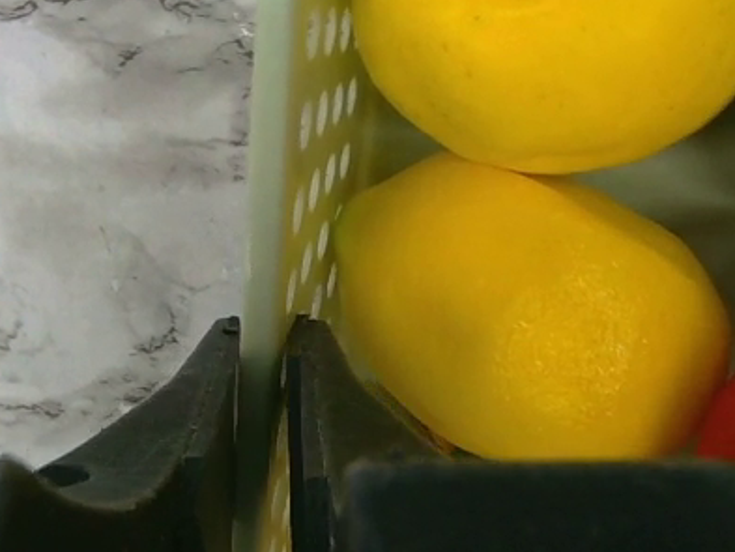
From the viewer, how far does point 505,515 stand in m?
0.033

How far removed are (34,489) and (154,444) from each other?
4.6cm

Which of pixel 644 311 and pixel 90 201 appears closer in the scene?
pixel 644 311

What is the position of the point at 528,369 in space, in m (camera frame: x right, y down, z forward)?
(0.029, 0.017, 0.138)

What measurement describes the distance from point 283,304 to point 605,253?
0.200ft

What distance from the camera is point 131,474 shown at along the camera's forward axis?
0.073 m

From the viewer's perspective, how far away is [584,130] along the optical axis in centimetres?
12.1

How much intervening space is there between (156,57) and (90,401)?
0.111 m

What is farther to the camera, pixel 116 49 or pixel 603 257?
pixel 116 49

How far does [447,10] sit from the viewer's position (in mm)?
113

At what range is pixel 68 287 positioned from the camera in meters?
0.217

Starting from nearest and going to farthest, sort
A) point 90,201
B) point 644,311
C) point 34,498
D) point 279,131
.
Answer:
point 34,498
point 279,131
point 644,311
point 90,201

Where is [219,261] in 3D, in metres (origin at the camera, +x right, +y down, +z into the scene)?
(-0.043, -0.004, 0.208)

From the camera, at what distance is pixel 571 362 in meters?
0.138

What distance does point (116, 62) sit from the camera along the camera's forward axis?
19.2 centimetres

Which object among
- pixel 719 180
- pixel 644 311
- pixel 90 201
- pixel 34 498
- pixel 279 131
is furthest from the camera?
pixel 90 201

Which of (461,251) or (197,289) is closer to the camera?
(461,251)

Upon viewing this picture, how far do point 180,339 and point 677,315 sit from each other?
138mm

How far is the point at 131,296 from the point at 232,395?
0.115 meters

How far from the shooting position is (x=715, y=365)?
14.5 cm

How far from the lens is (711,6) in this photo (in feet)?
0.356

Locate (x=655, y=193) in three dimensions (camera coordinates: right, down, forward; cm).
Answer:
(6.7, -2.0, 17.7)
